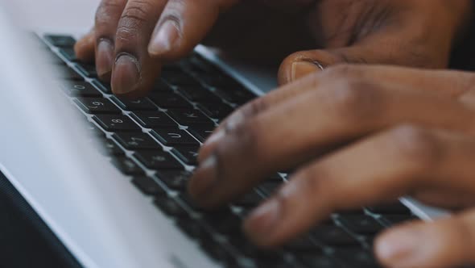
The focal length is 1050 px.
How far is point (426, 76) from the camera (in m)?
0.314
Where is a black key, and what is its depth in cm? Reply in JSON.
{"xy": [254, 249], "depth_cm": 26.2}
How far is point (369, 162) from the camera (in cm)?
26.0
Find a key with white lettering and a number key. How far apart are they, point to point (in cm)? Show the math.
Key with white lettering: at (174, 136), depth: about 33.4 cm
Number key: at (116, 123), depth: about 33.5 cm
Offset across the image: about 1.9 cm
Depth offset = 33.5 - 33.4 = 0.1 cm
Distance = sqrt(offset across the image^2 + depth offset^2) = sqrt(1.9^2 + 0.1^2) = 1.9 cm
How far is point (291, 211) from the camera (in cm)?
25.6
